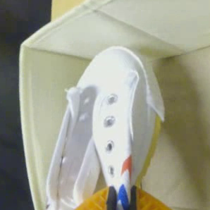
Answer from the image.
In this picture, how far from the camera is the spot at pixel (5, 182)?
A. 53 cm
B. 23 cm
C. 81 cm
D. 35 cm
A
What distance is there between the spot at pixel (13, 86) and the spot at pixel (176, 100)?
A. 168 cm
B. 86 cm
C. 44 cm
C
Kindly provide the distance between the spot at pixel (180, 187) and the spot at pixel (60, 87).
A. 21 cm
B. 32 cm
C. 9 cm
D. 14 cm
A
